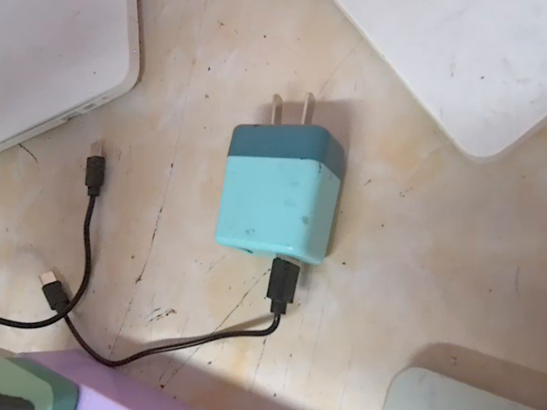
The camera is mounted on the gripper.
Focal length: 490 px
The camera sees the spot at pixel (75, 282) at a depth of 0.26 m.
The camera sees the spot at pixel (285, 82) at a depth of 0.22 m.
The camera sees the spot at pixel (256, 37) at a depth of 0.23 m.
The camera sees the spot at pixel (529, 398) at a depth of 0.15 m.
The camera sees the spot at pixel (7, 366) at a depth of 0.20 m.
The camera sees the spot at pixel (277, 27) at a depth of 0.23 m.
